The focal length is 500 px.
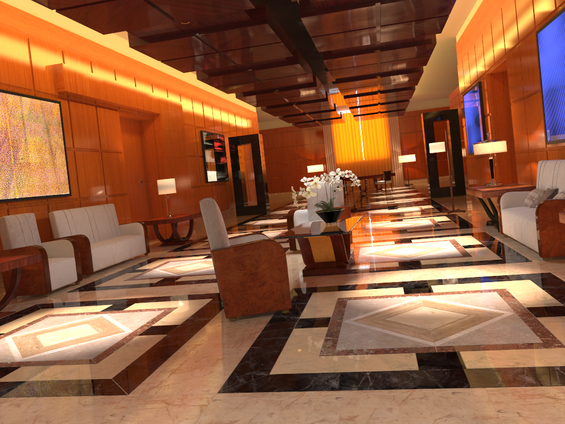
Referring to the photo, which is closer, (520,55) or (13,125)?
(13,125)

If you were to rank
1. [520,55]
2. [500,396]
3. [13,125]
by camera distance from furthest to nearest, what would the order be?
[520,55] → [13,125] → [500,396]

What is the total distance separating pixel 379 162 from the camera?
1028 inches

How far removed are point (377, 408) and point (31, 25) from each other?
735cm

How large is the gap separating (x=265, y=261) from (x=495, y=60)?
274 inches

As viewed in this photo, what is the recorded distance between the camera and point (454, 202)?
12.7 metres

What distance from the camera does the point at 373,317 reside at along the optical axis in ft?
12.1

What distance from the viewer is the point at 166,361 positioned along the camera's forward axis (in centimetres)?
321

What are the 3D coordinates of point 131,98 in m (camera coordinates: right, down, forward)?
(-2.93, -2.20, 9.72)

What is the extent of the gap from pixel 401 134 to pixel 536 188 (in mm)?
20266

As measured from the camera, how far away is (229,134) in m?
16.6

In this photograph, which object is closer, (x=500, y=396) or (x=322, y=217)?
(x=500, y=396)

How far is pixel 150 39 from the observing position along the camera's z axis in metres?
7.48

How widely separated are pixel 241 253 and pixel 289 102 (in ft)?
40.5

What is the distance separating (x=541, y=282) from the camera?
4126 millimetres

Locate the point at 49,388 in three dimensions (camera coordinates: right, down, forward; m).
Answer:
(-1.35, 1.02, 2.97)

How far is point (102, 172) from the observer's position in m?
8.77

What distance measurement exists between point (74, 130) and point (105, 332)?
5.00m

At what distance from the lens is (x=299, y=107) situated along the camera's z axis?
16498mm

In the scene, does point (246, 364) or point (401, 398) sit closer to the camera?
point (401, 398)

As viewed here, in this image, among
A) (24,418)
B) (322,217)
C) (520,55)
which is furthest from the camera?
(520,55)

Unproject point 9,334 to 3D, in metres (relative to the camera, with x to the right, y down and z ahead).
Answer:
(-2.31, 1.03, 4.30)

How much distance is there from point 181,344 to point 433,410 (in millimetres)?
1868
